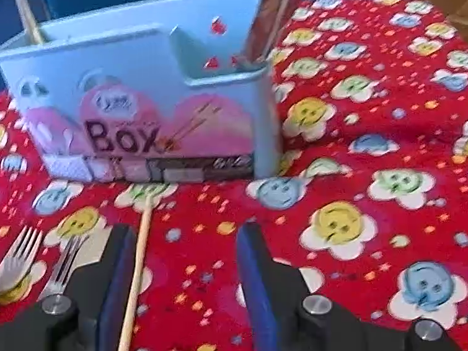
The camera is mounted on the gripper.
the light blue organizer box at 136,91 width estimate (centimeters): 12.8
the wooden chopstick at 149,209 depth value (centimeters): 23.4
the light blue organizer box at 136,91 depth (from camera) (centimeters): 22.5
